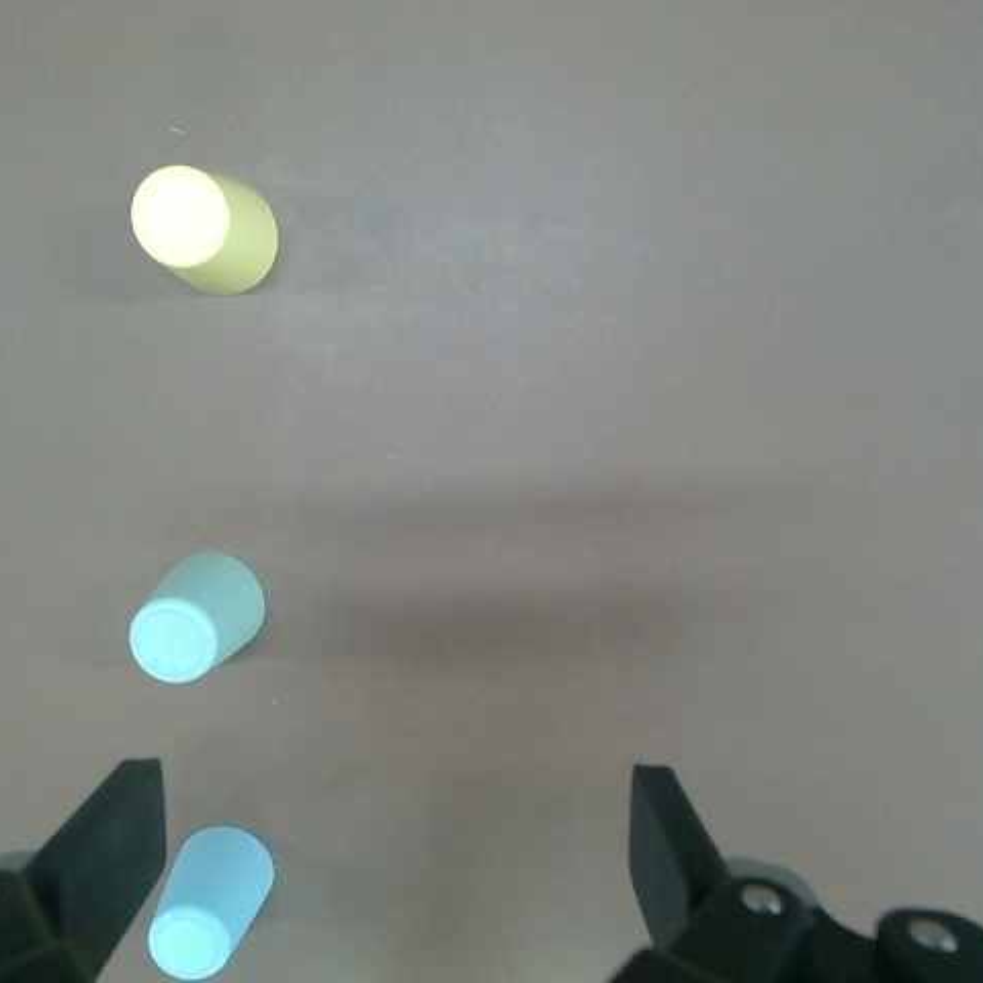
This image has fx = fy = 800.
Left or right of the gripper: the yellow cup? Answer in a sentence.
Relative to my fingers, the yellow cup is on my left.

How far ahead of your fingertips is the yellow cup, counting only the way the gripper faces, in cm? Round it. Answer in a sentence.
The approach-axis offset between the TCP and the yellow cup is 31 cm.

